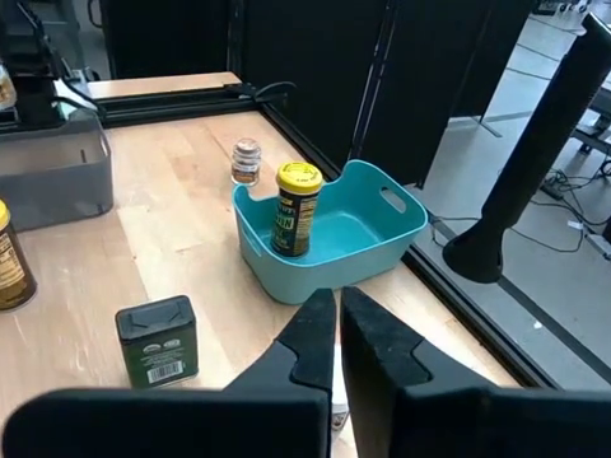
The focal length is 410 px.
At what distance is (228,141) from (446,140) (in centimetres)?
239.7

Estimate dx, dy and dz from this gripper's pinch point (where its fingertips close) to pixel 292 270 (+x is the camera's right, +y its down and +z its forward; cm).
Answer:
(-2.1, 2.0, 28.1)

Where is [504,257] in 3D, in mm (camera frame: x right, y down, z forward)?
(925, 134, 1931)

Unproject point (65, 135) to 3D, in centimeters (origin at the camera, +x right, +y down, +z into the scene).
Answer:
(-32.8, -12.8, 55.0)

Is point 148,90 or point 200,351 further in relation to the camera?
point 148,90

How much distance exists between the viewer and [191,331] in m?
0.32

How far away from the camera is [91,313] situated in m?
0.40

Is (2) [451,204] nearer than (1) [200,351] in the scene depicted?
No

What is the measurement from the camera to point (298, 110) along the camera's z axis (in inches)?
61.84

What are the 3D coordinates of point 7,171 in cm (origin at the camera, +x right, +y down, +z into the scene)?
(-39.7, -7.7, 53.1)

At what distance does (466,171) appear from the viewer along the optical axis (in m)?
2.50

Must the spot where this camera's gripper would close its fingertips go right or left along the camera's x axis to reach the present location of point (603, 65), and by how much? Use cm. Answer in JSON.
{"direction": "right", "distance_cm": 84.6}

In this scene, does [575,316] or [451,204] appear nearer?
[575,316]

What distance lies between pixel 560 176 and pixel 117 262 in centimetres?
280.2

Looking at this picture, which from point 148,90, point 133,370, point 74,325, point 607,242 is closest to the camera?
point 133,370

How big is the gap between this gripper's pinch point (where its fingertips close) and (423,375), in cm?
5.0

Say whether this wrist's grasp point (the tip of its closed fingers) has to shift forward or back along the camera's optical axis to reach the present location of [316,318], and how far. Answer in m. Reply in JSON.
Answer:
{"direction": "back", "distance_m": 0.027}

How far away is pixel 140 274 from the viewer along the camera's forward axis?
445 mm

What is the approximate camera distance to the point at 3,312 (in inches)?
15.10

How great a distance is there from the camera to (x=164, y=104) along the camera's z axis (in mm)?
718

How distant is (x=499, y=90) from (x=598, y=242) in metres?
1.98

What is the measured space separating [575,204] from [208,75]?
2331 millimetres

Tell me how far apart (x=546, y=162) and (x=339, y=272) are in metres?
1.32

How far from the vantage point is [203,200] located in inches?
21.97

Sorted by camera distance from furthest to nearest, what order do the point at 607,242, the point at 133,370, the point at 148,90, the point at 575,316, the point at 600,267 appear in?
the point at 607,242
the point at 600,267
the point at 575,316
the point at 148,90
the point at 133,370

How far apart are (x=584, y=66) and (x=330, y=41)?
787 millimetres

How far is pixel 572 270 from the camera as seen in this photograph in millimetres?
1933
